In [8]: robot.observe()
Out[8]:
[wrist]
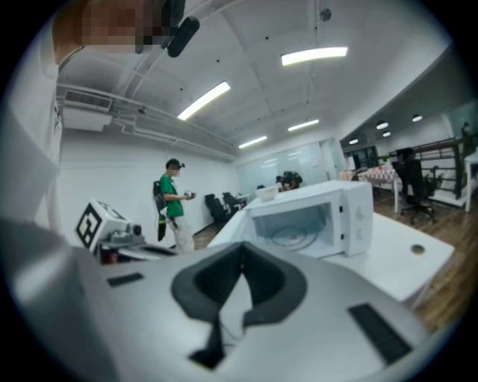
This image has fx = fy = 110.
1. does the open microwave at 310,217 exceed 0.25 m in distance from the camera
yes
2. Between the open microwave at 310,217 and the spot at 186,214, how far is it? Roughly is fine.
3.3 m
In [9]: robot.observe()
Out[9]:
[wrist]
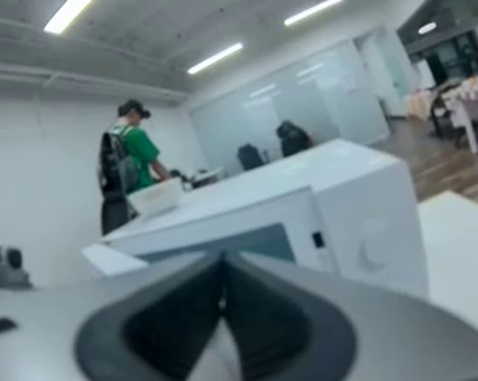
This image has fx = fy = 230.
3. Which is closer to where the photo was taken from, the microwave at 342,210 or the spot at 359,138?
the microwave at 342,210
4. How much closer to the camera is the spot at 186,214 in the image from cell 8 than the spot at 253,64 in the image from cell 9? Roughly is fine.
1.8 m
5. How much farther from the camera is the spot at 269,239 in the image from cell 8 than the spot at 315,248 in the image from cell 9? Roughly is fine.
0.3 m
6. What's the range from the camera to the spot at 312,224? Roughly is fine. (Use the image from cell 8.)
0.5 m
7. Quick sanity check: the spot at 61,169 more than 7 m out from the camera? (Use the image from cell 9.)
no
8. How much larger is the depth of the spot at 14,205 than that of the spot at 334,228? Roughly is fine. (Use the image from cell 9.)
1.9 m
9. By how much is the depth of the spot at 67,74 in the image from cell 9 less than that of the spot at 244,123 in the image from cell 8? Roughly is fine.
2.2 m
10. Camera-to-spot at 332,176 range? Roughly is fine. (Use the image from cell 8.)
4.5 m
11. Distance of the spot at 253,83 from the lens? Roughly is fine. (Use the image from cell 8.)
2.5 m
